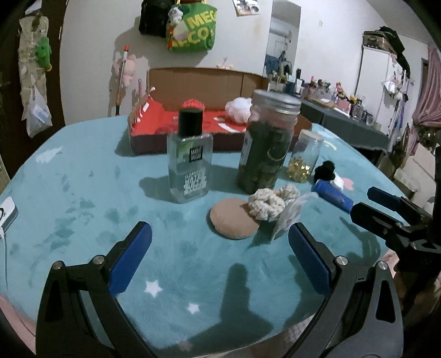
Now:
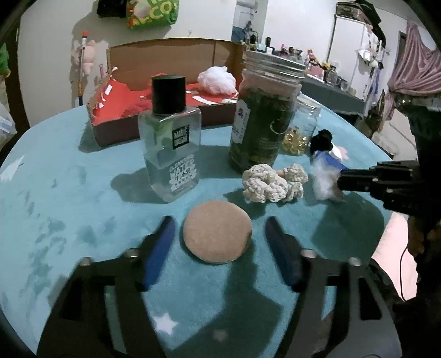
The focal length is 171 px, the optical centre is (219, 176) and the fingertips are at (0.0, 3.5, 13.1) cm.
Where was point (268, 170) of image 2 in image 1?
[269, 192]
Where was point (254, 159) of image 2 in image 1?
[255, 179]
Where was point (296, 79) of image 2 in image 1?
[292, 115]
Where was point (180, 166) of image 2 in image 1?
[194, 176]
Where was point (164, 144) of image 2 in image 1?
[184, 159]
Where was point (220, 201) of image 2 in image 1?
[223, 209]
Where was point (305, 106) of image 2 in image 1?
[309, 138]
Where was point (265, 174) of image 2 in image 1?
[266, 196]
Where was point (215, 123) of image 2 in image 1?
[231, 149]
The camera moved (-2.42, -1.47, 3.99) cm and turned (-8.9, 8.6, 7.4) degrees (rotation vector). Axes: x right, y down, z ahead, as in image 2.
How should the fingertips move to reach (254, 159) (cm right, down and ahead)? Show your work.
Match in image 1: (255, 179)
Lens distortion: small
Without the rotation = (255, 179) rotated by (8.9, -8.6, -7.4) degrees = (227, 150)
Shift in x = 227 - 254 = -27 px
Pixels from centre = 227 - 219 = 8 px
Depth = (focal length * move right - pixels from centre * move ahead) / shift = (171 * (-2.42) - 8 * 3.99) / (-27) = (-413.82 - 31.92) / (-27) = -445.74 / (-27) = 16.5 cm
Right of the camera = (x - centre x) * depth / focal length = (254 - 219) * 16.5 / 171 = 3.4 cm
Down from the camera = (y - centre y) * depth / focal length = (159 - 176) * 16.5 / 171 = -1.6 cm
From the fingertips = (right, down, depth) - fingertips = (3.4, -1.6, 16.5) - (0.0, 3.5, 13.1) = (3.4, -5.1, 3.4) cm
Between the fingers? no
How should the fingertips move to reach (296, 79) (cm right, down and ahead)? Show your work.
Match in image 1: (292, 115)
Lens distortion: too large to triangulate
Depth by eye ≈ 11.5 cm
Right of the camera ≈ 6.5 cm
Down from the camera ≈ -8.1 cm
From the fingertips = (right, down, depth) - fingertips = (6.5, -8.1, 11.5) - (0.0, 3.5, 13.1) = (6.5, -11.6, -1.6) cm
Between the fingers? no
